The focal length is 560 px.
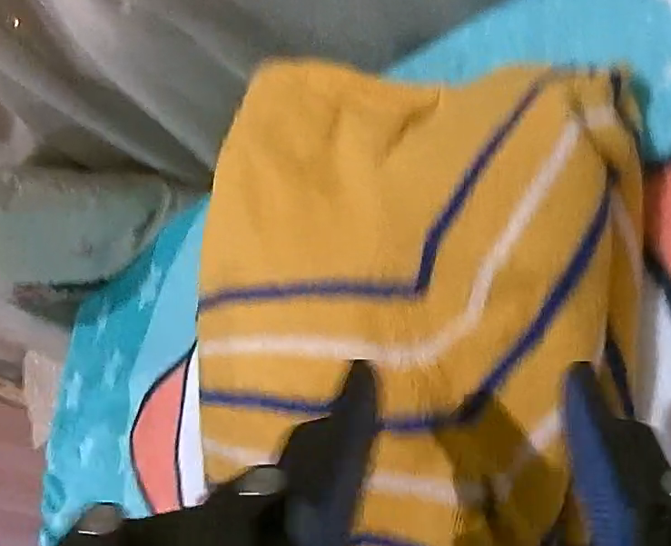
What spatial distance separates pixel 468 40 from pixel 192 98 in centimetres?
26.1

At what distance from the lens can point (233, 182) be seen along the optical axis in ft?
0.891

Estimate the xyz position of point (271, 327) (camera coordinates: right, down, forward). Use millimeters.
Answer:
(-26, 22, 222)

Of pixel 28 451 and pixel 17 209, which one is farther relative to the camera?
pixel 28 451

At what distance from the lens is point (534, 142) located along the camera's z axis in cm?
16.6

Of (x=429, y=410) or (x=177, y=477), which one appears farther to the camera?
(x=177, y=477)

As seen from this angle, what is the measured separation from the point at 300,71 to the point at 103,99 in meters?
0.279

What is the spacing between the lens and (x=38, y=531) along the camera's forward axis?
1695 mm

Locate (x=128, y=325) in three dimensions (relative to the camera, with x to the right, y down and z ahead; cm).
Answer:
(-22.9, 5.9, 58.2)

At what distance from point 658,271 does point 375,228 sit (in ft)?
0.340

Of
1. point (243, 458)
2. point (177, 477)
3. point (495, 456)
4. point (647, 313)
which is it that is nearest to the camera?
point (495, 456)

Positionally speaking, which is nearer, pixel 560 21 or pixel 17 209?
pixel 560 21

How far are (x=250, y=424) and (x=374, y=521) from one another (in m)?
0.065

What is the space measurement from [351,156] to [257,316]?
3.12 inches

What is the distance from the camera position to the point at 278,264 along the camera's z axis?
9.19 inches

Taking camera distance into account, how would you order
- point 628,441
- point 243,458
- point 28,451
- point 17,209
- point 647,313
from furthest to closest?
point 28,451 → point 17,209 → point 243,458 → point 647,313 → point 628,441

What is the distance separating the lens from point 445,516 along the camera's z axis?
0.140 meters

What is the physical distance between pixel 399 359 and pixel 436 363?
12 millimetres

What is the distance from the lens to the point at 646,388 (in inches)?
6.27

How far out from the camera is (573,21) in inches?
9.36

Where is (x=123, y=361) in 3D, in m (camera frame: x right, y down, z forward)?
(-0.228, 0.093, 0.557)

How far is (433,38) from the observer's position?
37.0cm

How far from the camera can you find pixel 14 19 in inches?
14.87
